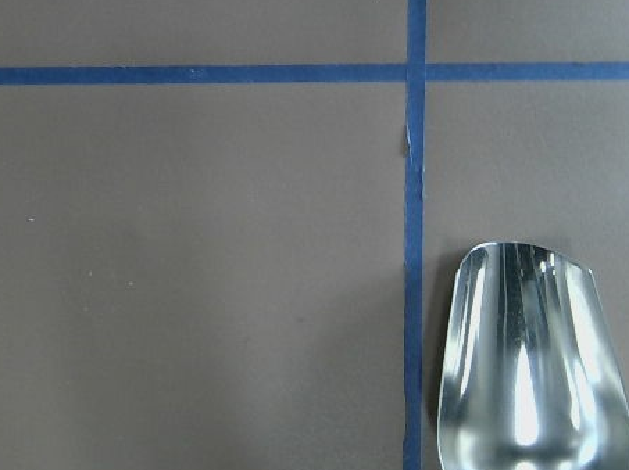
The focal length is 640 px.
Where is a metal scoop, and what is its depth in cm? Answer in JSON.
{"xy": [532, 390], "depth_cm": 34.8}
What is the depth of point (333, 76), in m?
0.36
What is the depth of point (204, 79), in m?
0.36
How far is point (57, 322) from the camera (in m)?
0.37
